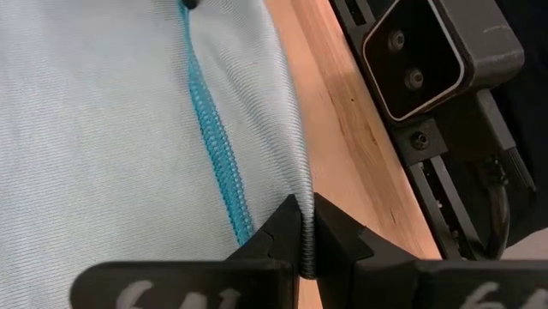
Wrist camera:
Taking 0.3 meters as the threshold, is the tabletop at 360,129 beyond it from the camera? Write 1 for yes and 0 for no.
0

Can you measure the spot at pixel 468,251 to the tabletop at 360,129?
0.077 meters

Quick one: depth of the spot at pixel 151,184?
0.120 meters

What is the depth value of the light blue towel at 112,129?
0.125 meters

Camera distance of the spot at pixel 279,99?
0.108 meters

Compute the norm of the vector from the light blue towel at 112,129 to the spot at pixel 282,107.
0.079 meters

